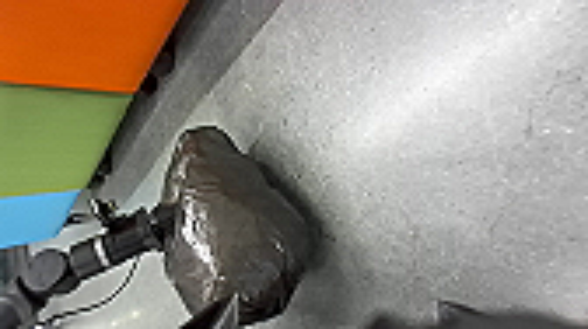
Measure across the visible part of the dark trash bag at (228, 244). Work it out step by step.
Physical size ≈ 27.4 cm
Edges: (169, 175), (283, 307)
Size in pixels = sqrt((283 - 169)^2 + (307 - 175)^2) = 174 px
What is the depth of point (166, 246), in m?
0.511
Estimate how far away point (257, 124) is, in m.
0.657
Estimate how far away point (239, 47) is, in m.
0.685
